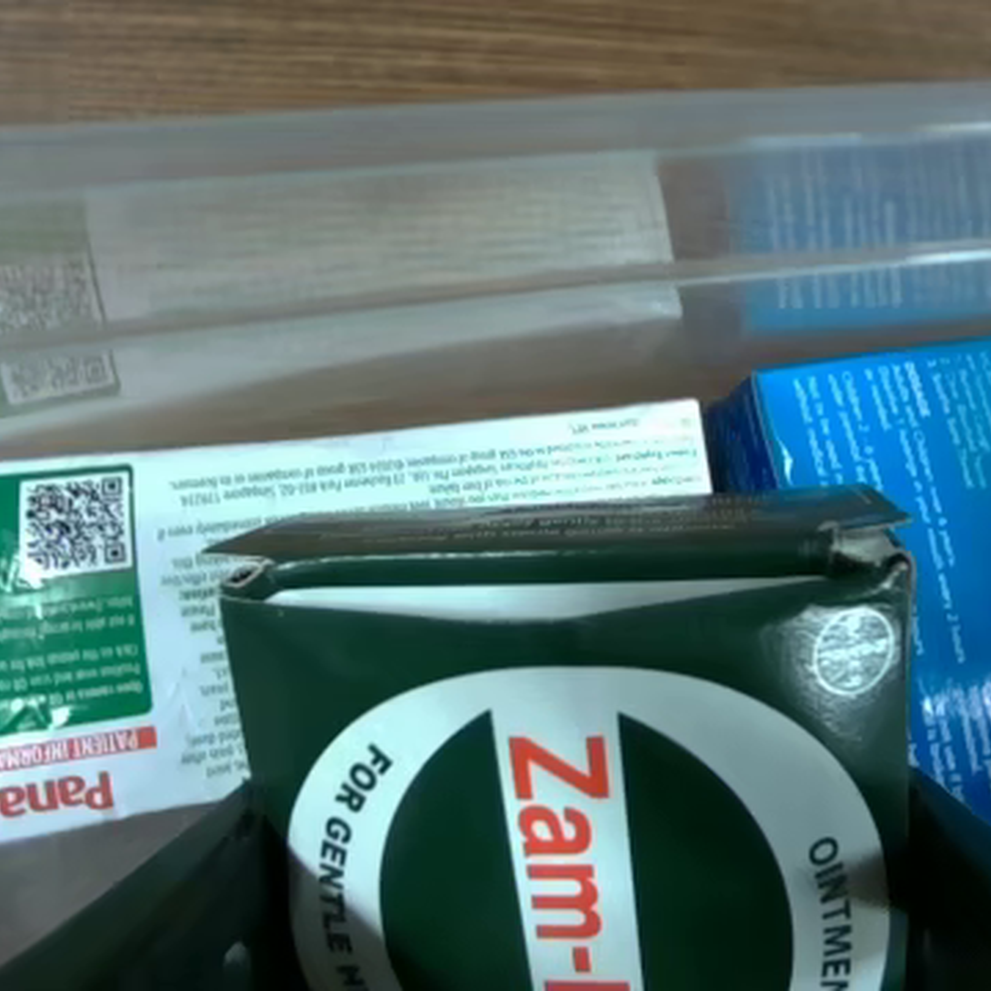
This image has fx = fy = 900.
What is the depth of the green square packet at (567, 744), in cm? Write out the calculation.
Real size ≈ 5.3 cm
Opposite edges: (248, 752), (903, 736)
Size in pixels = √((903 − 248)² + (752 − 736)²) = 655 px
Depth = focal length × real size / size in pixels = 900 × 5.3 / 655 = 7.3 cm
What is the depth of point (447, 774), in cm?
7.2
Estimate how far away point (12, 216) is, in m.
0.153
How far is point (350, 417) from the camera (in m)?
0.162
